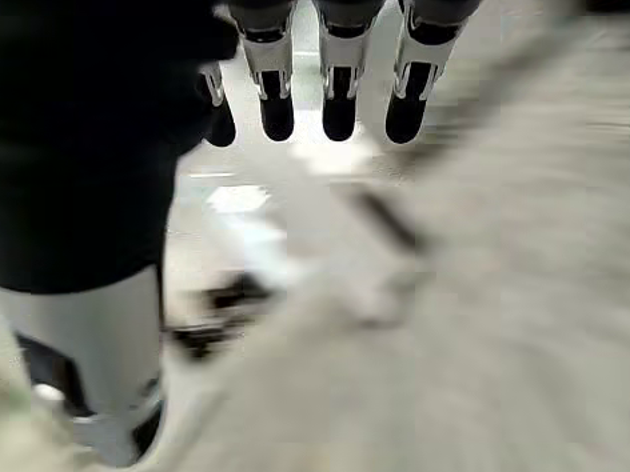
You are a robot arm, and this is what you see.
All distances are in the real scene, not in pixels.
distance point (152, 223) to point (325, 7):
0.117 metres
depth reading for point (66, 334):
0.067 metres
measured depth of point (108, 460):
0.090 metres
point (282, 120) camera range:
0.210 metres
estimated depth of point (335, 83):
0.198 metres
